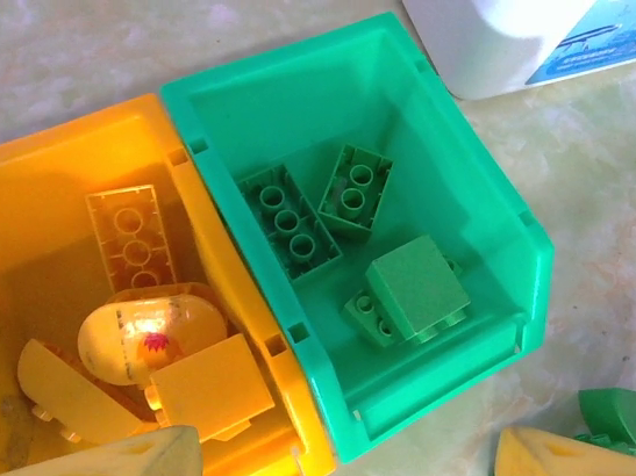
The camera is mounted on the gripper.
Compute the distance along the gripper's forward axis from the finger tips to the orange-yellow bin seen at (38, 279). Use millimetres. Estimated 135 millimetres.
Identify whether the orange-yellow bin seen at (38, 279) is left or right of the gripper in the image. That's left.
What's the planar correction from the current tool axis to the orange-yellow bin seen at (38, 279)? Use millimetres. It's 163 millimetres left and 44 millimetres down.
